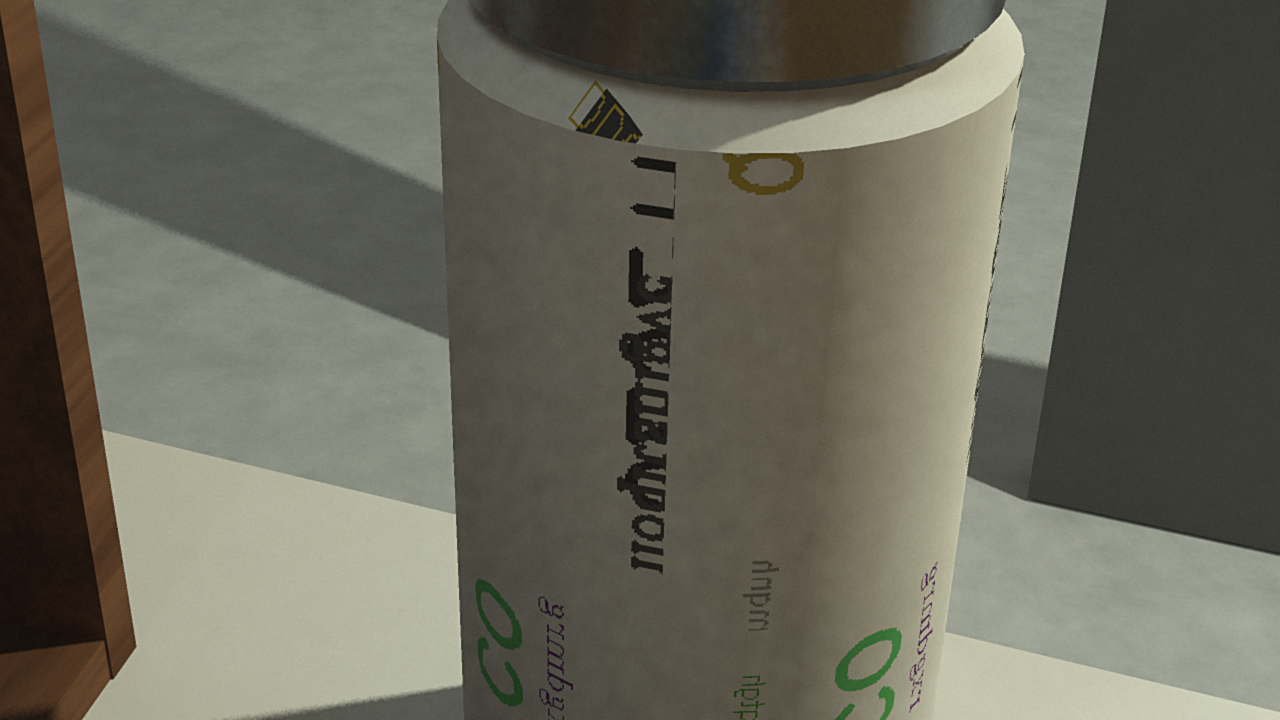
Under 500 cm from the camera, the surface at column 317, row 290?
Yep.

What's the distance to the surface at column 137, row 269 from the camera position? In centimeters, please. Number only.
200

Say which is more distant from the camera: the surface at column 969, row 22 or the surface at column 354, row 372.
surface at column 354, row 372

